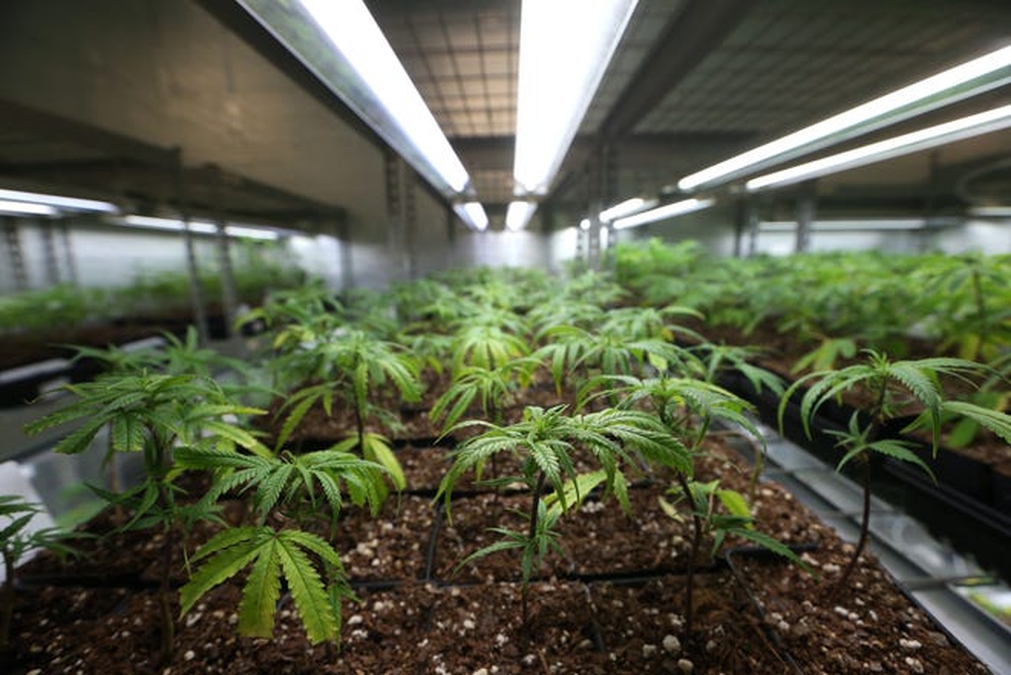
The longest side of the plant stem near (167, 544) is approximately 13 cm.
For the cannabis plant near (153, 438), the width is 16 cm.
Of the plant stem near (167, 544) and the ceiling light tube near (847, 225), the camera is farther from the ceiling light tube.
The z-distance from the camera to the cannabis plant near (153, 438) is 26 cm.
